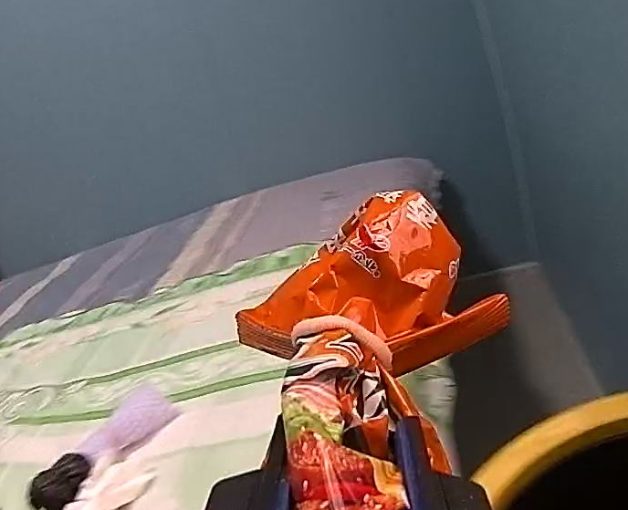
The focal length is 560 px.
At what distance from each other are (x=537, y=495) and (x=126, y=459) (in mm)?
408

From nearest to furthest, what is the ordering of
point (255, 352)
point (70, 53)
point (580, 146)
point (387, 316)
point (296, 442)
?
point (296, 442)
point (387, 316)
point (255, 352)
point (580, 146)
point (70, 53)

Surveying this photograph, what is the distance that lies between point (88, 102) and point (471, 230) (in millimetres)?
1400

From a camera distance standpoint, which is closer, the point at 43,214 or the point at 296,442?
the point at 296,442

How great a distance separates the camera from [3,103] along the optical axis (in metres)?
1.904

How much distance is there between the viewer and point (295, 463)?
0.331ft

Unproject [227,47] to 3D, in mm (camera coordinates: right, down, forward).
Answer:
(-281, -666, 1710)

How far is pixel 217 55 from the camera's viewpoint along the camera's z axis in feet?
5.662

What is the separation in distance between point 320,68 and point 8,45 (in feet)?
3.984

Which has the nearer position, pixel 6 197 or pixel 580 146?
pixel 580 146

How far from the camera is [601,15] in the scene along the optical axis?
0.595 m

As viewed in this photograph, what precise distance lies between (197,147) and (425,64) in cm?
79.2

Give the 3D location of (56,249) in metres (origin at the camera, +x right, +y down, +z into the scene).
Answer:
(-1.036, -0.033, 2.094)

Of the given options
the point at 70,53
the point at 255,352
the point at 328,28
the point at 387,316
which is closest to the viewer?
the point at 387,316

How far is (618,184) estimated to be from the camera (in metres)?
0.721

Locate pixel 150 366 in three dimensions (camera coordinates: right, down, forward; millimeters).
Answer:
(-222, 147, 727)

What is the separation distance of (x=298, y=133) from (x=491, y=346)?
886 mm

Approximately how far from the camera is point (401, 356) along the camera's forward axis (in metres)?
0.153

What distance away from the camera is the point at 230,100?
1775mm

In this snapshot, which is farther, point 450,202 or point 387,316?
point 450,202

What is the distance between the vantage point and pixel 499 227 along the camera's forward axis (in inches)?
69.62

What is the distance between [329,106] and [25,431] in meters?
1.339

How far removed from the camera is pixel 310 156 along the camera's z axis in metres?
1.799
